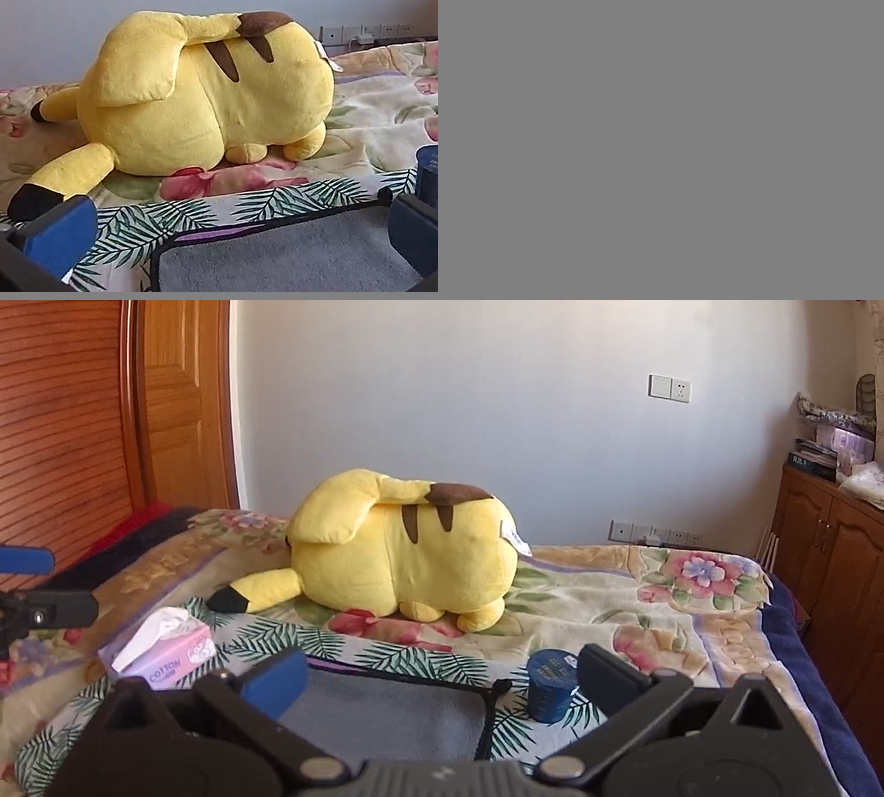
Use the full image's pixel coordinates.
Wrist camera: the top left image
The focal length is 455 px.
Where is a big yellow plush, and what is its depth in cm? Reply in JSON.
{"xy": [206, 99], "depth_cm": 63.2}
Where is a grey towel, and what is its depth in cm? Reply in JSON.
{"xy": [285, 263], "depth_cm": 44.8}
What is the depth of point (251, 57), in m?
0.648
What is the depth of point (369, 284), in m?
0.411
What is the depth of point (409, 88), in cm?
87.9
